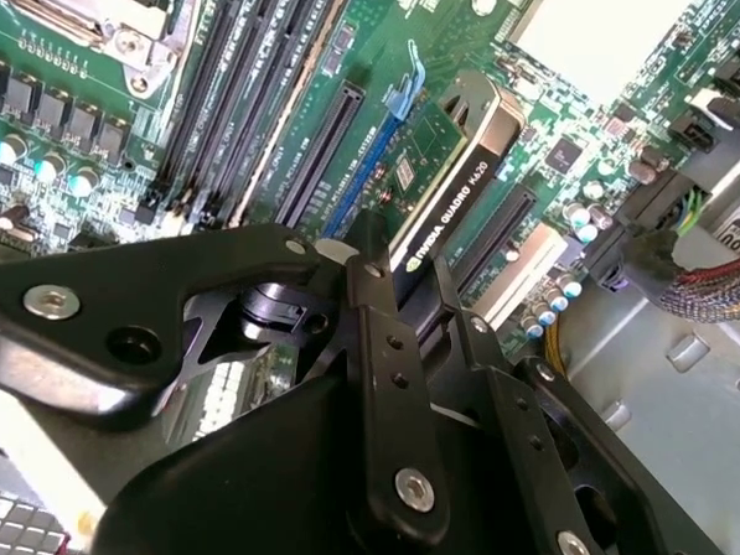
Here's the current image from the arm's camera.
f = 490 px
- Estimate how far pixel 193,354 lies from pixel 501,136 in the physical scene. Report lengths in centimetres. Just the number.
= 8.6
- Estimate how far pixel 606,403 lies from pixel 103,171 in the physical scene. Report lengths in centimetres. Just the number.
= 22.1
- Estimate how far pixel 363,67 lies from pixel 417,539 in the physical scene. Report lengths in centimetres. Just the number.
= 15.8
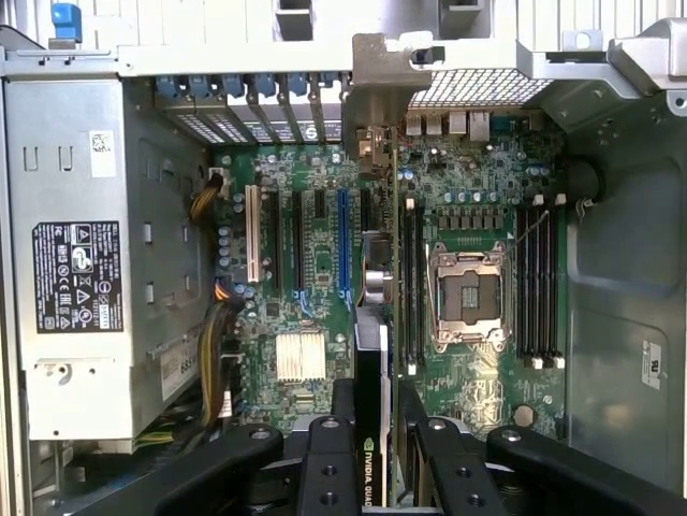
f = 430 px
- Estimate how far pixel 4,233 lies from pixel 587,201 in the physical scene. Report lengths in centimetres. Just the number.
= 42.4
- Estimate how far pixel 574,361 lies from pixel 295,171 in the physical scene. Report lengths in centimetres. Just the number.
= 30.8
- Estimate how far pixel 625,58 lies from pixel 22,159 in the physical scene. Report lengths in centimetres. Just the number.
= 35.1
